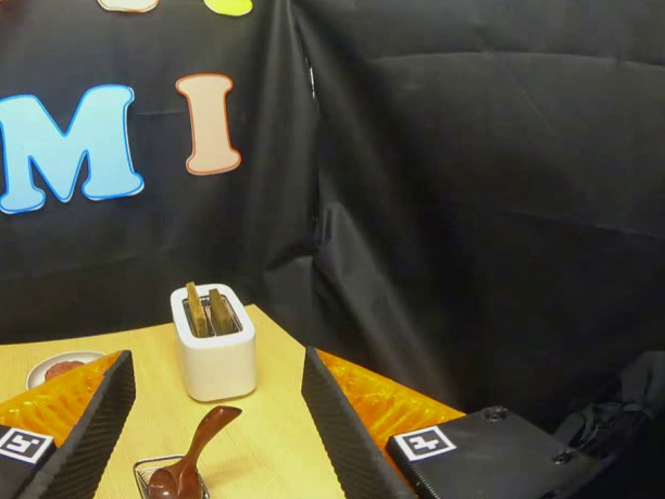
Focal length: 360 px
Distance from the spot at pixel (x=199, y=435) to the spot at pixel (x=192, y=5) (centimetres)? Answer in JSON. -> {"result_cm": 116.6}
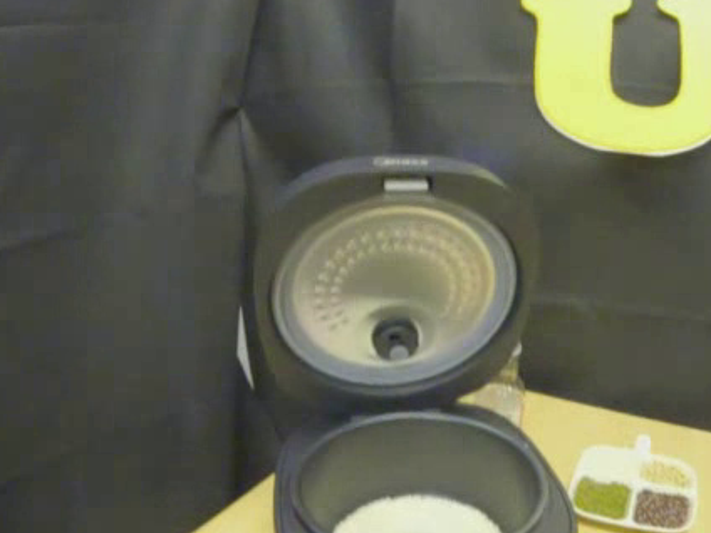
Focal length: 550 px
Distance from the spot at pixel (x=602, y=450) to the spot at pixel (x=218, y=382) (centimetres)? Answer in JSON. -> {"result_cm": 75.1}
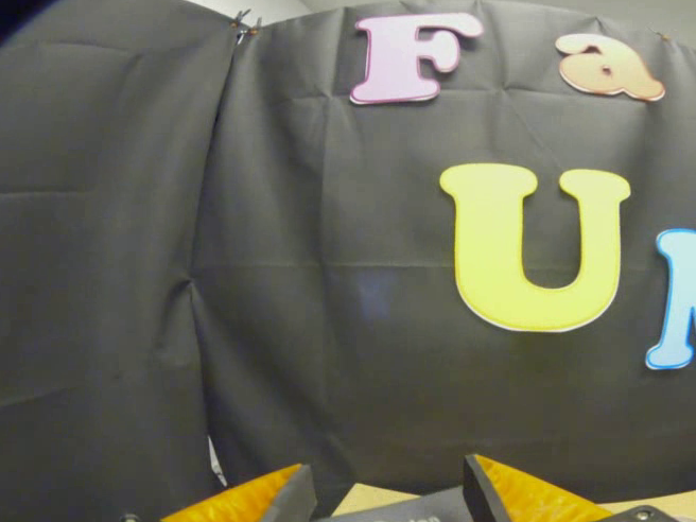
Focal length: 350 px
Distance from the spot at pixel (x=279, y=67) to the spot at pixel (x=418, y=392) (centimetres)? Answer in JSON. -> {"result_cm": 94.8}
